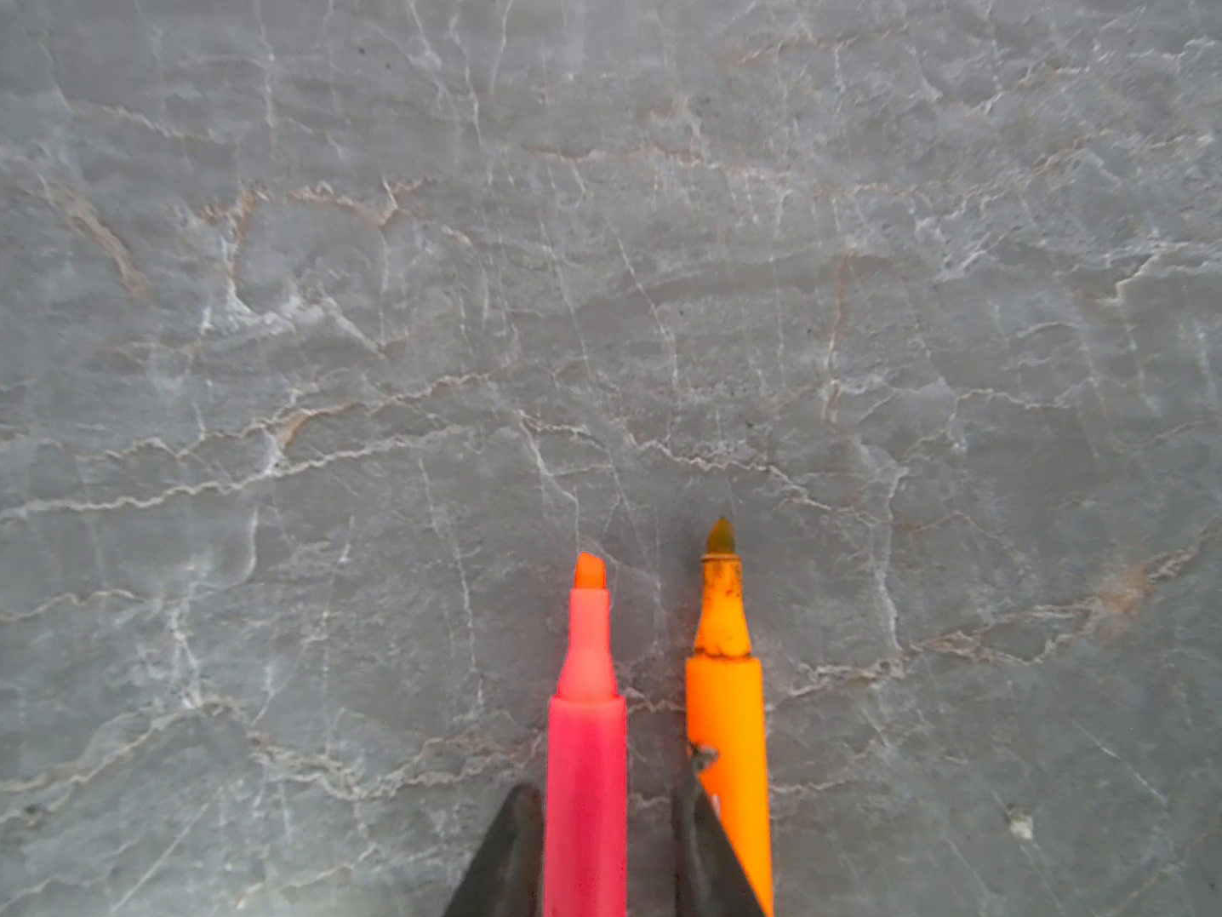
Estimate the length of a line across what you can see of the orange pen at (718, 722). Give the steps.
Real size ~ 1.5 cm
Edge pixels: (687, 724), (764, 720)
Apparent size = sqrt((764 - 687)**2 + (724 - 720)**2) = 77 px
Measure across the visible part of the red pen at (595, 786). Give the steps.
Real size ~ 1.4 cm
Edge pixels: (547, 786), (625, 786)
Apparent size = 625 - 547 = 78 px
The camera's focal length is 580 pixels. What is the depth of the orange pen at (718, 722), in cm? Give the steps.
Distance = focal length * real size / apparent size = 580 * 1.5 / 77 = 11.3 cm
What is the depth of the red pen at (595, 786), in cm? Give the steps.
Distance = focal length * real size / apparent size = 580 * 1.4 / 78 = 10.4 cm
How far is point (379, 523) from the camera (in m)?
0.121
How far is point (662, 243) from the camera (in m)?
0.140
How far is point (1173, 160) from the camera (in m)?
0.165
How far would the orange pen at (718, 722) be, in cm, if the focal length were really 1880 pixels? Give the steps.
Distance = focal length * real size / apparent size = 1880 * 1.5 / 77 = 36.6 cm
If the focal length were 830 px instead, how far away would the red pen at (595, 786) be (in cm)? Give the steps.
Distance = focal length * real size / apparent size = 830 * 1.4 / 78 = 14.9 cm
